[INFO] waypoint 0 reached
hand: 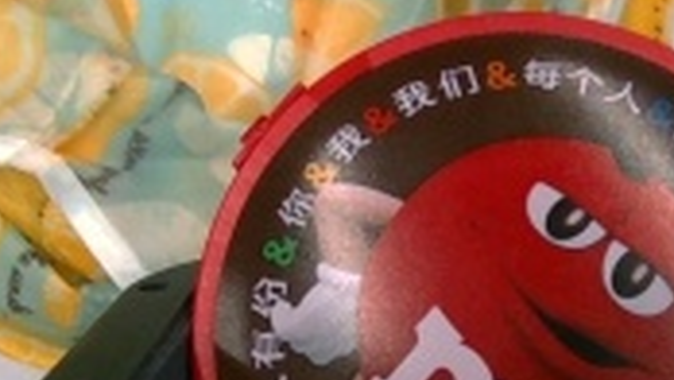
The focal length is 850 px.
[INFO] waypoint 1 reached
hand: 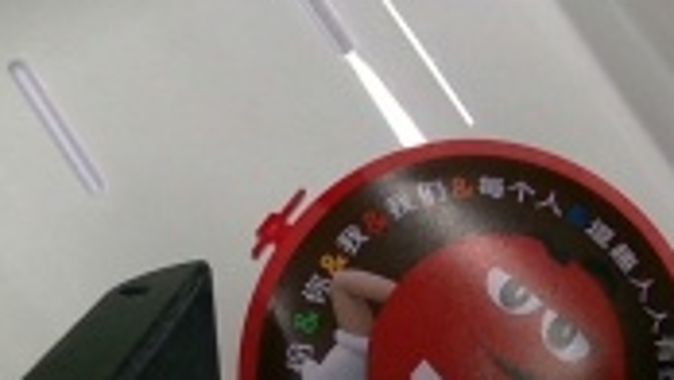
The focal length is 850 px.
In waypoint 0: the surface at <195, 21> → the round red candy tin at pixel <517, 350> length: 20.2 centimetres
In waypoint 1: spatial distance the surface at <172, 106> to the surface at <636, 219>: 11.4 centimetres
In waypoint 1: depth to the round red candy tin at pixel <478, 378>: 10.4 centimetres
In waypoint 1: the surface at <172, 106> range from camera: 19.5 centimetres
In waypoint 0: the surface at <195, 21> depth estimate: 26.1 centimetres
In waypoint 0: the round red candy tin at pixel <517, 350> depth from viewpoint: 7.9 centimetres
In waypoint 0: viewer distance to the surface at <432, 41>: 8.2 centimetres
